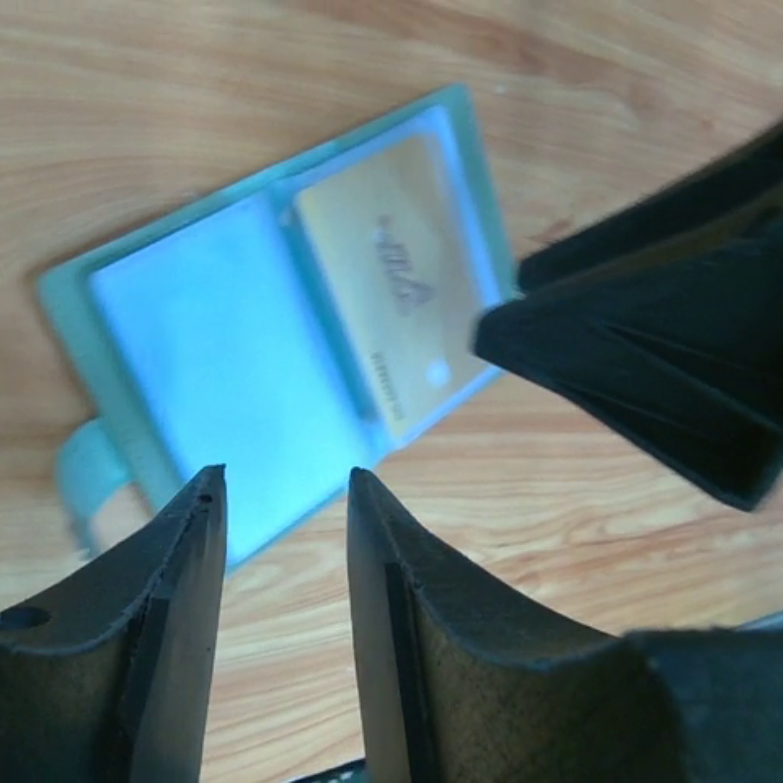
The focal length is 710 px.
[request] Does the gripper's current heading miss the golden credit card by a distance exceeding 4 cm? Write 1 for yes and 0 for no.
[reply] 0
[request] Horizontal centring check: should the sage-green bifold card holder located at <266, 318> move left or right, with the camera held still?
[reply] right
